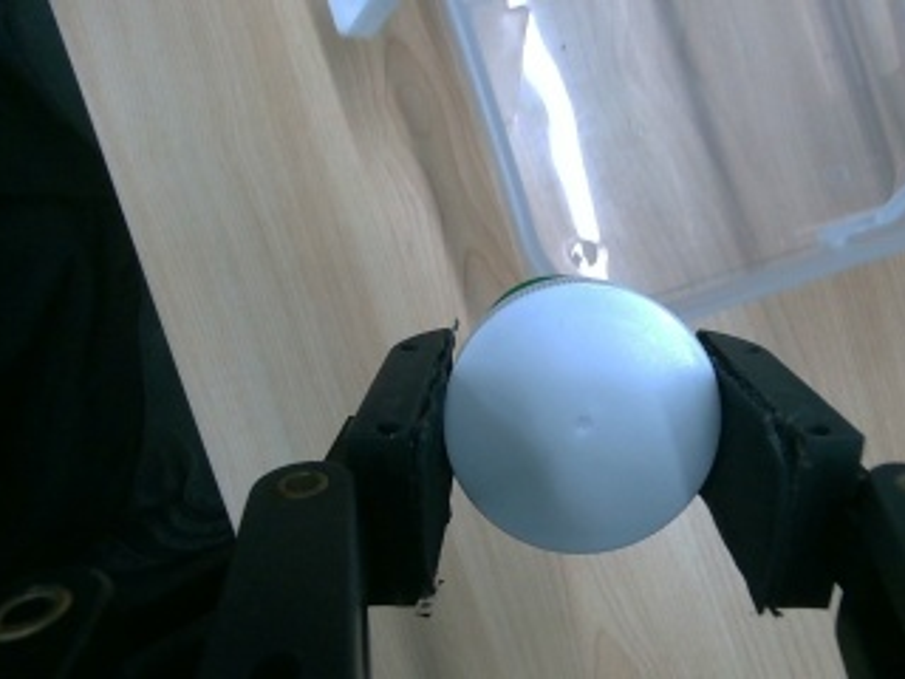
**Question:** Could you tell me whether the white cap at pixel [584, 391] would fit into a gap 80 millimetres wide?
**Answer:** yes

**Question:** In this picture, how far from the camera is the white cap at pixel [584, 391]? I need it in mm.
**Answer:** 85 millimetres

